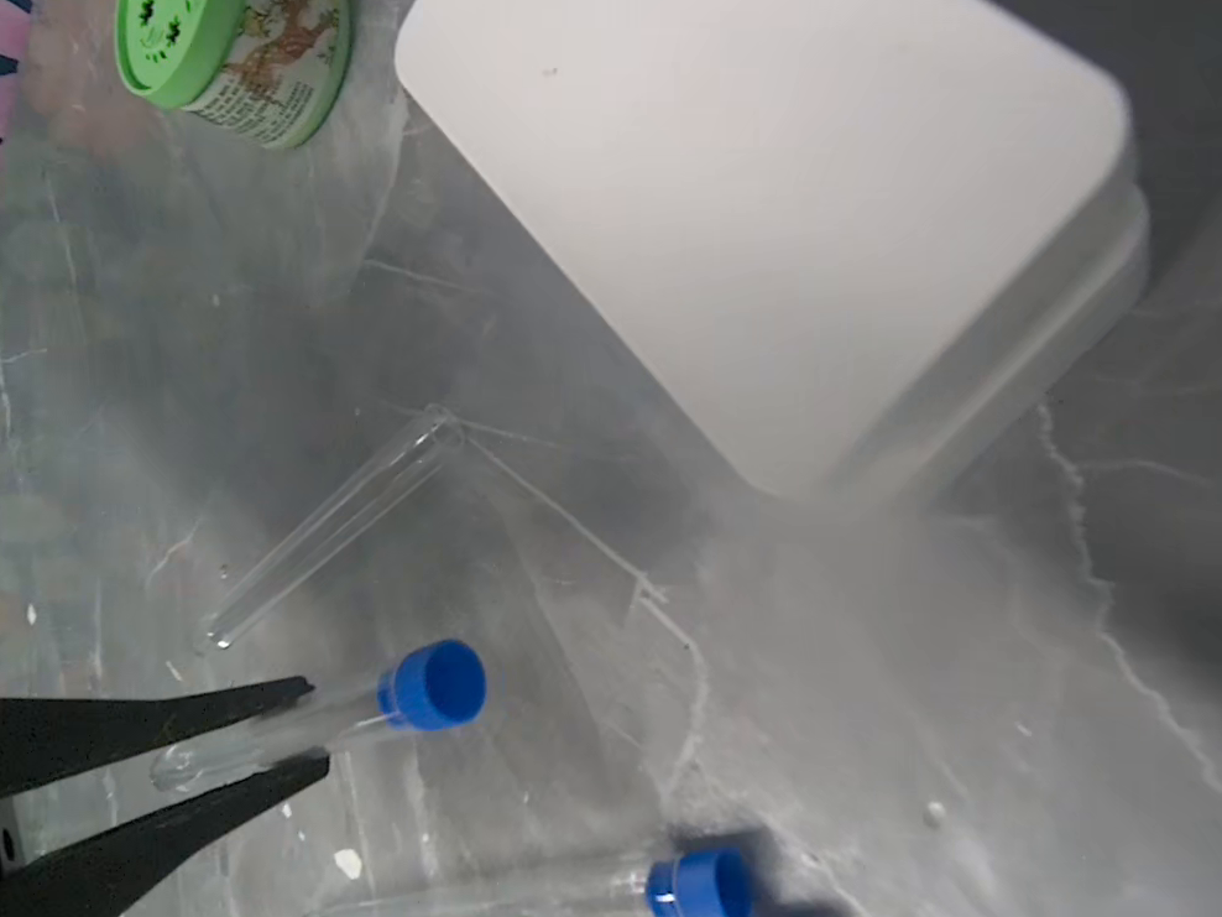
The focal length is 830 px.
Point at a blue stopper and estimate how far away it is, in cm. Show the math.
Pixel: (428, 693)
Endpoints: (377, 702), (485, 675)
Apparent size = √((485 - 377)² + (702 - 675)²) = 111 px
True size ≈ 2.2 cm
Depth = focal length · true size / apparent size = 830 · 2.2 / 111 = 16.5 cm
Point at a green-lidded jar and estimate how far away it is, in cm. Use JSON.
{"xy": [230, 8], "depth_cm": 25.6}
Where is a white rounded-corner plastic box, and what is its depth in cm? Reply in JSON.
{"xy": [816, 167], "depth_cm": 12.6}
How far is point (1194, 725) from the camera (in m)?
0.14
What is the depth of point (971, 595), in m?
0.16
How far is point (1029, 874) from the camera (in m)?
0.15
